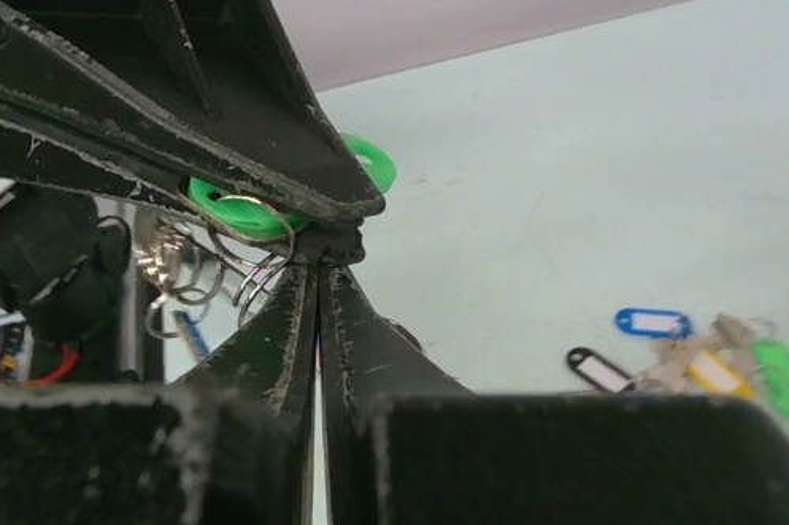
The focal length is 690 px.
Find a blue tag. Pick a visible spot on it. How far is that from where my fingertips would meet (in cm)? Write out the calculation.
Where the fingertips would meet: pixel (319, 268), depth ≈ 14.9 cm
Blue tag: pixel (650, 322), depth ≈ 47.3 cm
Ahead = object depth − fingertip depth = 47.3 − 14.9 = 32.4 cm
Right of the fingertips ≈ 22.9 cm
Down from the fingertips ≈ 7.5 cm
Distance = √(ahead² + right² + down²) = √(32.4² + 22.9² + 7.5²) = 40.4 cm
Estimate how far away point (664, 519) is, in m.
0.03
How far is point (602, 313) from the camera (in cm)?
48.8
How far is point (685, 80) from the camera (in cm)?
66.0
